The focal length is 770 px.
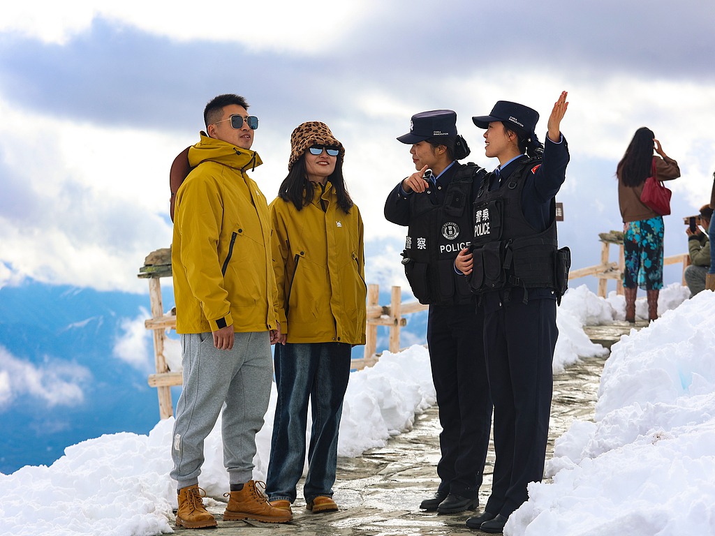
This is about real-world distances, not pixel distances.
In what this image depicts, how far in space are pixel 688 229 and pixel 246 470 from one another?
861cm

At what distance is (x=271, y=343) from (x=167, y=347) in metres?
7.20

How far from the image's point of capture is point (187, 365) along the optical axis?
162 inches

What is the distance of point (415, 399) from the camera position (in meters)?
7.32

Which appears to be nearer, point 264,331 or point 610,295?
point 264,331

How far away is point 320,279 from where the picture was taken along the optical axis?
443 cm

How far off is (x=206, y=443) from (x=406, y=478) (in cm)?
136

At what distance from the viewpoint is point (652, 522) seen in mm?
2805

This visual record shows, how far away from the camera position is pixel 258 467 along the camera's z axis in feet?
16.8

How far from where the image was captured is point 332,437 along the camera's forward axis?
450cm

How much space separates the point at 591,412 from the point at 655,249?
136 inches

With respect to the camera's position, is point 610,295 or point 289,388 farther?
point 610,295

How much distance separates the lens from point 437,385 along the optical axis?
4473 mm

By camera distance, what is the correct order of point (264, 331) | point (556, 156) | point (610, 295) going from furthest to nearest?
point (610, 295) > point (264, 331) > point (556, 156)

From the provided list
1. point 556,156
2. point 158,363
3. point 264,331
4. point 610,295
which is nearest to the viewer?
point 556,156

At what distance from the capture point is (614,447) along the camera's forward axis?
4340mm

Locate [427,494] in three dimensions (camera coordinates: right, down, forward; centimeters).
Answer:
(43, 140, 477)

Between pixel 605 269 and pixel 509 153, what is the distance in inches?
463

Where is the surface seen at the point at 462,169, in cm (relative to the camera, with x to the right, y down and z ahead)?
(59, -55, 436)

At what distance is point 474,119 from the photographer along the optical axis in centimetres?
400

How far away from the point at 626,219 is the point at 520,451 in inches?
257

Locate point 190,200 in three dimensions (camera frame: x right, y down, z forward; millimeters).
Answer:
(-863, -348, 3990)

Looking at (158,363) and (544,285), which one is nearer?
(544,285)
